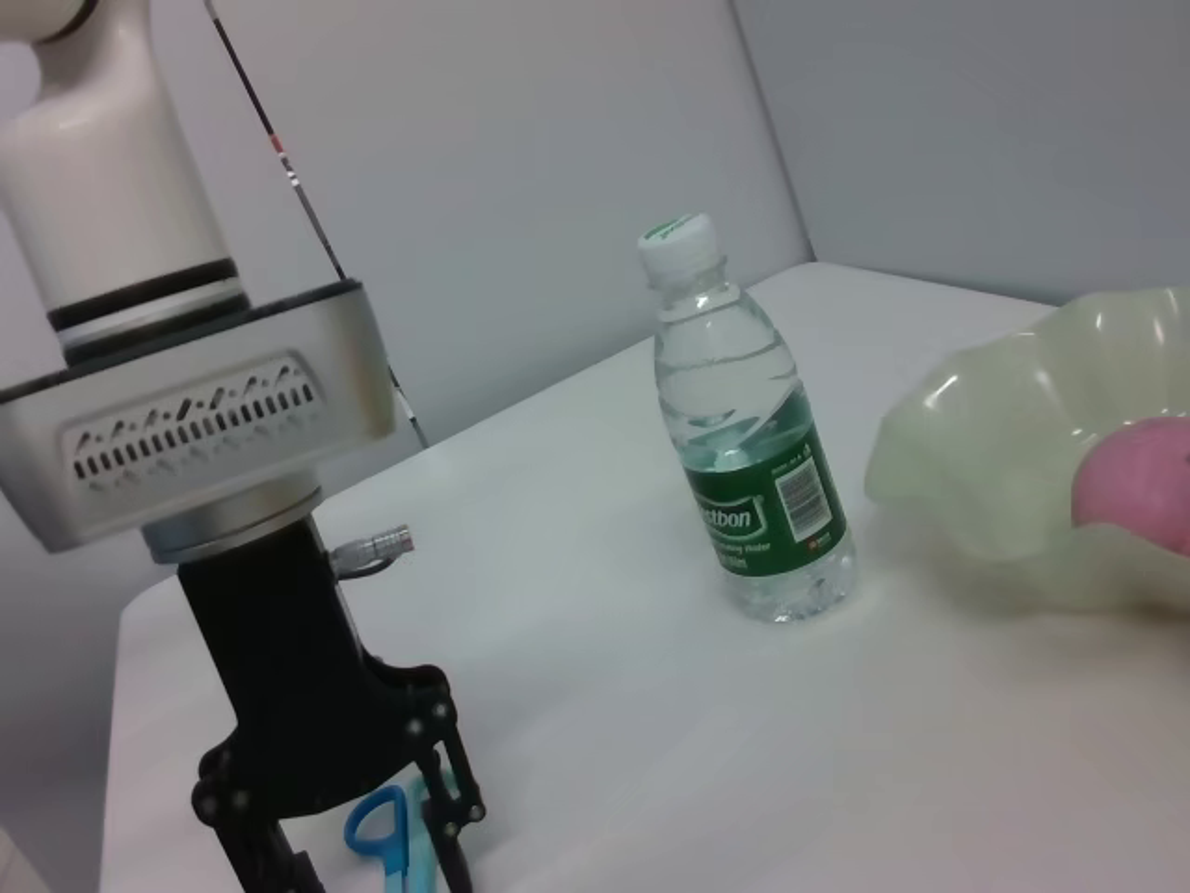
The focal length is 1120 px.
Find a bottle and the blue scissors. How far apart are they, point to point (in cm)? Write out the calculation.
Bottle: at (737, 413), depth ≈ 45.3 cm
Blue scissors: at (391, 847), depth ≈ 45.0 cm
Gap in the image plane ≈ 22.1 cm
Depth gap = 45.3 − 45.0 = 0.3 cm
Distance = √(gap in the image plane² + depth gap²) = √(22.1² + 0.3²) = 22.1 cm
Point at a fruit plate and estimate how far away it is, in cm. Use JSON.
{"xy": [980, 451], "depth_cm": 51.5}
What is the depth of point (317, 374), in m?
0.316
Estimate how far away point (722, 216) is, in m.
0.906
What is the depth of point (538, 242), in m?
0.878
